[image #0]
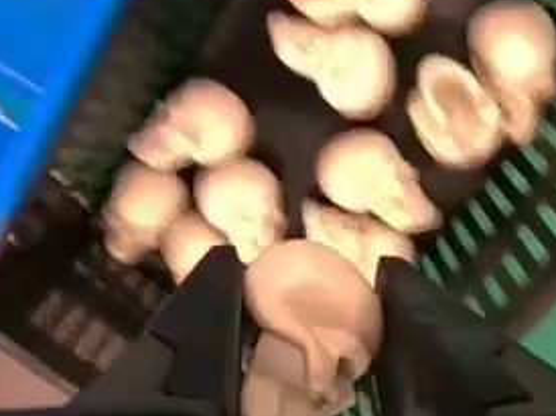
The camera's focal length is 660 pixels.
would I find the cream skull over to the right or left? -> right
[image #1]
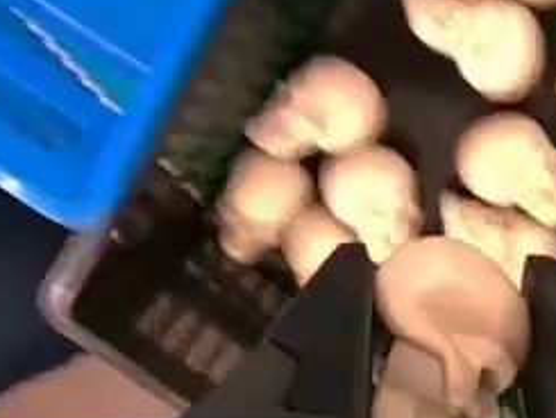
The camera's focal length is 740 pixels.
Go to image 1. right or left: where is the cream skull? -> right
